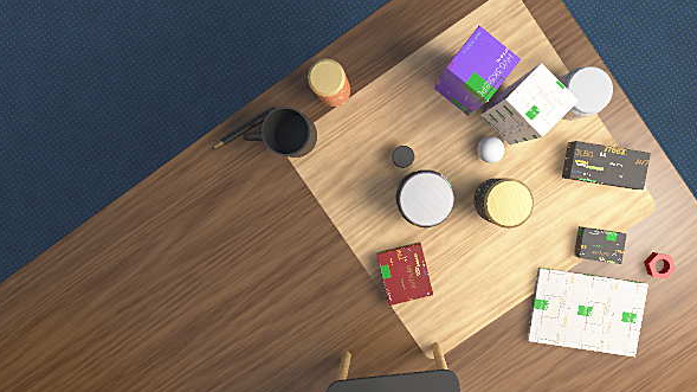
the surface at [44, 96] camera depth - 197.7 cm.
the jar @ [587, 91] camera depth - 85.3 cm.
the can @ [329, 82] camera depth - 84.1 cm.
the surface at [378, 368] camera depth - 98.7 cm.
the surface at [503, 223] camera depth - 85.5 cm.
